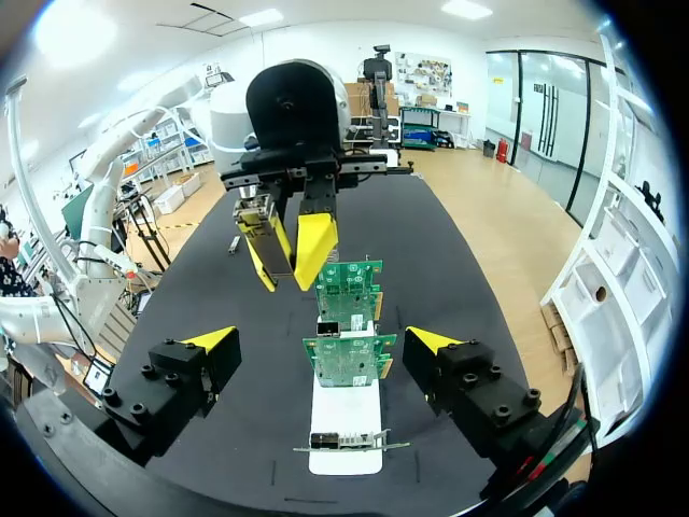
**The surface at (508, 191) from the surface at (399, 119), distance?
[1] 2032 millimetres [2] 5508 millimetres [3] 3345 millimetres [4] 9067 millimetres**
[1] 2032 millimetres

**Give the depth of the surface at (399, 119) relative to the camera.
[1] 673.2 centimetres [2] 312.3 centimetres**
[2] 312.3 centimetres

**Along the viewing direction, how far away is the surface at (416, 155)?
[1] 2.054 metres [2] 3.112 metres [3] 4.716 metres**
[2] 3.112 metres

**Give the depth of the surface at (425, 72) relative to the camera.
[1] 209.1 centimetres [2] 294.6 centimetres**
[2] 294.6 centimetres

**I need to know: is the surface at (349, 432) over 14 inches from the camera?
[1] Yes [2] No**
[2] No

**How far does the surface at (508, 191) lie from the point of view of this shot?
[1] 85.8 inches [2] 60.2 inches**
[1] 85.8 inches

